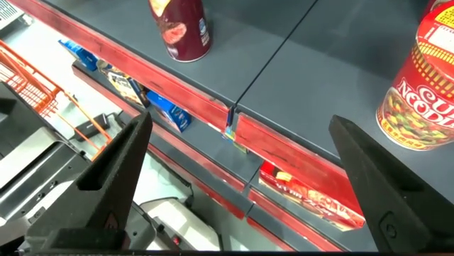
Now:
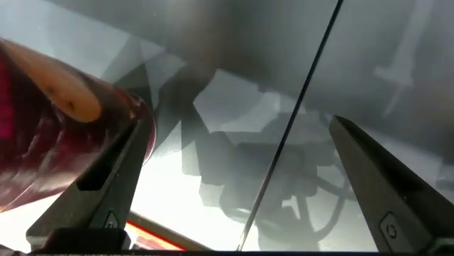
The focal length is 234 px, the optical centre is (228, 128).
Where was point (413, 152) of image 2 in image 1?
[352, 68]
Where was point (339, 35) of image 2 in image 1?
[316, 12]
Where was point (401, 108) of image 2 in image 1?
[348, 47]
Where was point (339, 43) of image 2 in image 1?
[315, 15]
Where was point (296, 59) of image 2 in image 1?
[288, 20]
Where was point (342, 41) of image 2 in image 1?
[317, 15]
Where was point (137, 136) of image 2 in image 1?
on the gripper
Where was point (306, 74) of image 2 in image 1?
[292, 27]
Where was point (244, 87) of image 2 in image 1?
[255, 29]
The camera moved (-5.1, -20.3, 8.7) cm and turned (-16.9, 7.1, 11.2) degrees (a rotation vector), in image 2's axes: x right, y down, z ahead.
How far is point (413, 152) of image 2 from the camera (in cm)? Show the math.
Same point in image 1: (352, 68)
Lens distortion: small
Corrected for the turn = (352, 68) rotated by (16.9, -7.1, -11.2) degrees = (310, -31)
Parallax in y = -31 − 152 = -183 px
Pixels from centre = -31 − 128 = -159 px
Depth = (focal length × move down − pixels from centre × move ahead) ÷ parallax = (234 × (-20.3) − (-159) × 8.7) ÷ (-183) = (-4750.2 − (-1383.3)) ÷ (-183) = -3366.9 ÷ (-183) = 18.4 cm
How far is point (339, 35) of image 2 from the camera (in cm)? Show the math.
Same point in image 1: (316, 12)
Lens distortion: small
Corrected for the turn = (316, 12) rotated by (16.9, -7.1, -11.2) degrees = (265, -102)
Parallax in y = -102 − 35 = -137 px
Pixels from centre = -102 − 128 = -230 px
Depth = (focal length × move down − pixels from centre × move ahead) ÷ parallax = (234 × (-20.3) − (-230) × 8.7) ÷ (-137) = (-4750.2 − (-2001)) ÷ (-137) = -2749.2 ÷ (-137) = 20.1 cm
